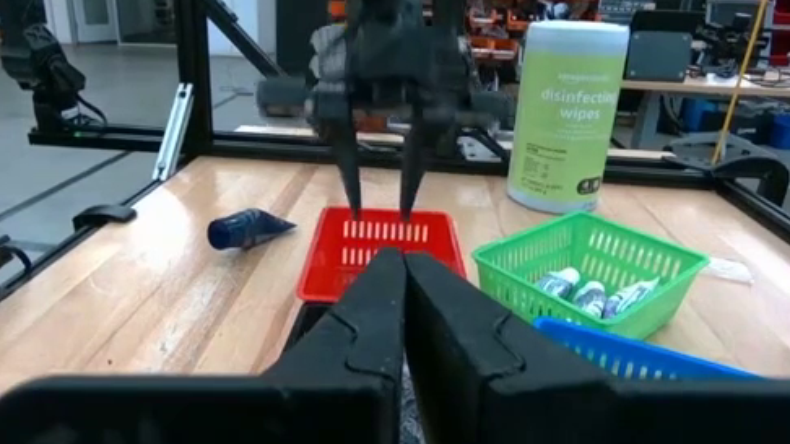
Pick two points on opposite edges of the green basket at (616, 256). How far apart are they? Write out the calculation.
Physical size ≈ 16.2 cm
Edges: (473, 255), (688, 287)
Apparent size = √((688 − 473)² + (287 − 255)²) = 217 px
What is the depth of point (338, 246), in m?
0.464
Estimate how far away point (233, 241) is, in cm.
51.1
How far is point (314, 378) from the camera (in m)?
0.057
